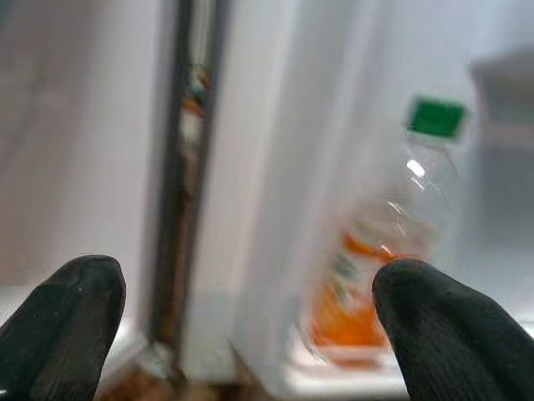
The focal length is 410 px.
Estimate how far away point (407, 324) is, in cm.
8.6
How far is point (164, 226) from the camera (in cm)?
30.0
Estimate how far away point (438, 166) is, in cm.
26.6
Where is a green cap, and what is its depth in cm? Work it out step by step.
Position in the image: (438, 118)
Edges: (411, 112), (461, 122)
Apparent size = √((461 - 411)² + (122 - 112)²) = 51 px
True size ≈ 3.0 cm
Distance = focal length · true size / apparent size = 410 · 3.0 / 51 = 24.1 cm
